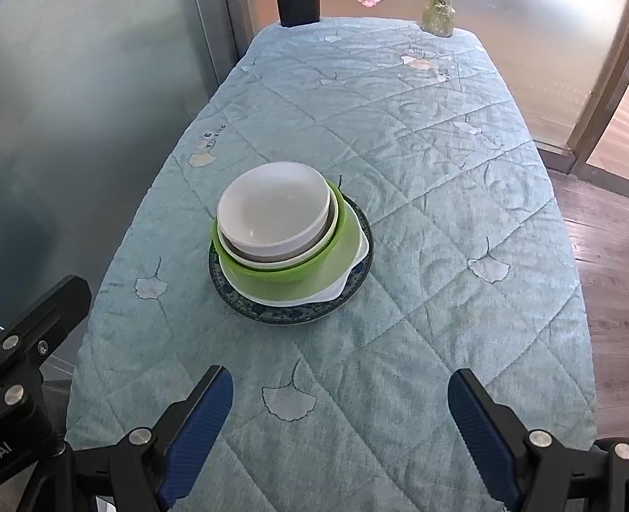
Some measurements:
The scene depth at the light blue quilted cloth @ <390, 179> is 401 mm.
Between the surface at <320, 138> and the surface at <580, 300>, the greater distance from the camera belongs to the surface at <320, 138>.
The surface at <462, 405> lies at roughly 94 mm from the camera.
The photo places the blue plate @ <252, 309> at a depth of 310 mm.
